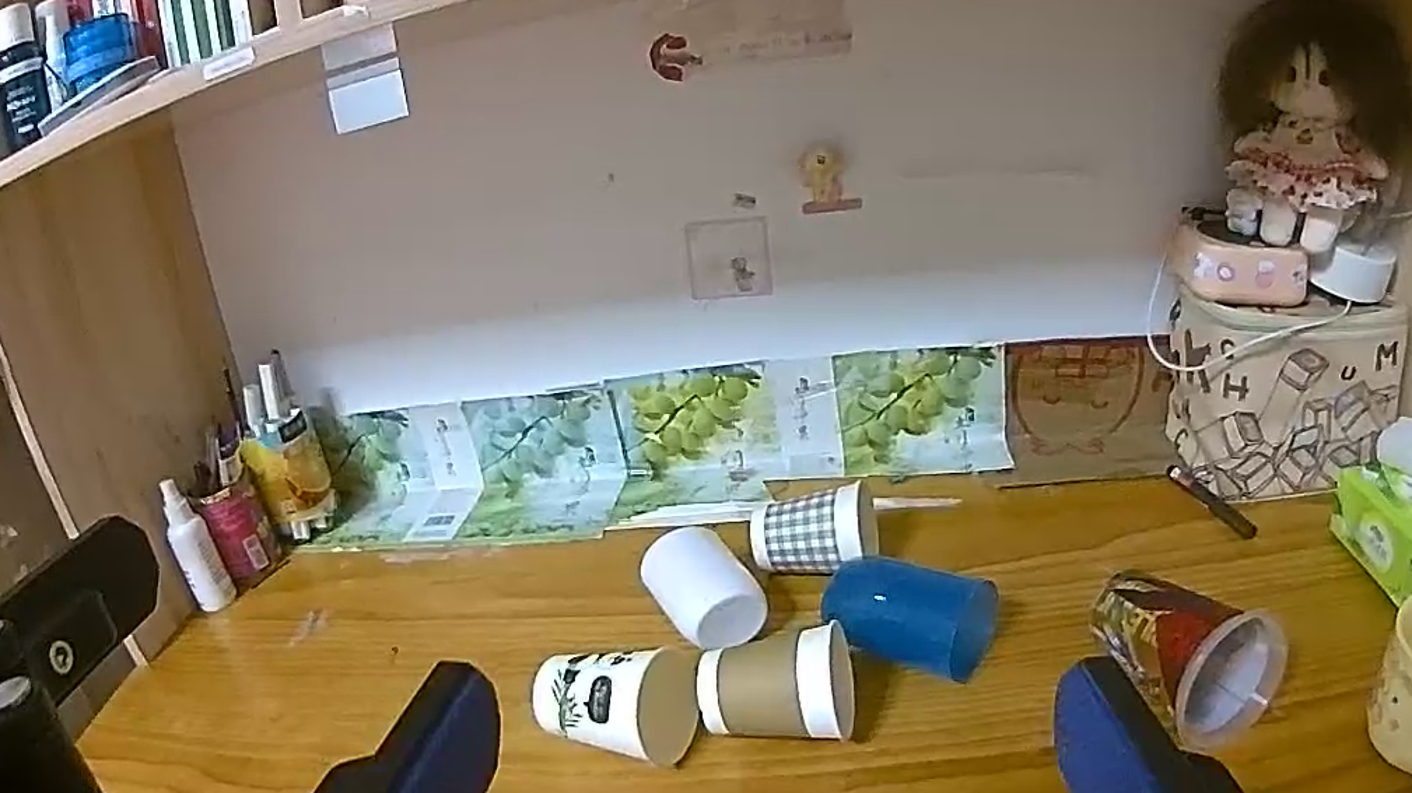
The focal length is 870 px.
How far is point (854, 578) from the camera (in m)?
0.555
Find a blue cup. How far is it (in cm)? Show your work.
Position in the image: (911, 614)
Edges: (821, 598), (994, 635)
Size in pixels = sqrt((994 - 821)**2 + (635 - 598)**2) = 177 px
True size ~ 11.4 cm
Distance from the camera = focal length * true size / size in pixels = 870 * 11.4 / 177 = 56.0 cm
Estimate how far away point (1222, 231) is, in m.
0.623
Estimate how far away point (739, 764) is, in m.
0.489
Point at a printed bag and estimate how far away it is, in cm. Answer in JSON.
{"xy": [1286, 404], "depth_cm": 60.6}
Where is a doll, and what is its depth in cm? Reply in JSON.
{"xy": [1307, 139], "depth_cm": 55.7}
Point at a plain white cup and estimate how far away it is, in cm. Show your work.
Position in the image: (701, 586)
Edges: (668, 618), (740, 561)
Size in pixels = sqrt((740 - 668)**2 + (618 - 561)**2) = 92 px
True size ~ 6.3 cm
Distance from the camera = focal length * true size / size in pixels = 870 * 6.3 / 92 = 59.6 cm
